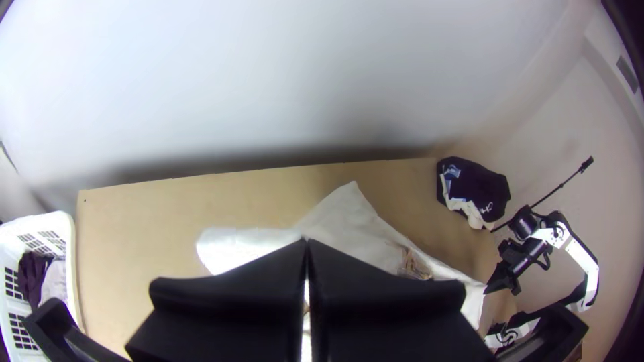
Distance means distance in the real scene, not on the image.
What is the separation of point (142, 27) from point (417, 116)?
78.9 centimetres

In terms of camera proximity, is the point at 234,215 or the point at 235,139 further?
the point at 235,139

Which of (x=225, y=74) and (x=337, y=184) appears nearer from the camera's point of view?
(x=225, y=74)

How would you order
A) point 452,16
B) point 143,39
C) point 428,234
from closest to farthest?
point 143,39 < point 452,16 < point 428,234

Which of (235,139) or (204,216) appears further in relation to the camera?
(235,139)

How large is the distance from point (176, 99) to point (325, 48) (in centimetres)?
31.5

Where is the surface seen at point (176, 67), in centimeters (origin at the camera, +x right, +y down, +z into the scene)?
(-23.3, -21.3, 33.0)

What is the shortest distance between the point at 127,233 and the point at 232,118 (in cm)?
33.2

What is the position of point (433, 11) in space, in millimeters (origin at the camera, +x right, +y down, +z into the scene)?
(283, -388, 344)

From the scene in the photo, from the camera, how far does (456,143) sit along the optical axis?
3.215ft

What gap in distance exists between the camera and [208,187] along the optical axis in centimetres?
43.6

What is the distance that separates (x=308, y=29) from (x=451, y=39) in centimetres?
39.5

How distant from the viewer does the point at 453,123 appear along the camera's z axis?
2.616 ft

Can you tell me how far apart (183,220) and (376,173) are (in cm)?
48.6

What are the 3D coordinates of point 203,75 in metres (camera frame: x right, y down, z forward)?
(-0.192, -0.207, 0.369)

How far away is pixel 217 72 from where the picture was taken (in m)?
0.376

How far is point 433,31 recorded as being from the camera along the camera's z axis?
396 millimetres

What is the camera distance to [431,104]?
0.656m

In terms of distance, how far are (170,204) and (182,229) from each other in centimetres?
5.8

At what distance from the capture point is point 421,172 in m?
0.691

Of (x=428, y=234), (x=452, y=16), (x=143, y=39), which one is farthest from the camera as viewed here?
(x=428, y=234)

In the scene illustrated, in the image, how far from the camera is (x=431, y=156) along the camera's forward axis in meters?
1.006

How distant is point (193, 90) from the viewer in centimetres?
38.7
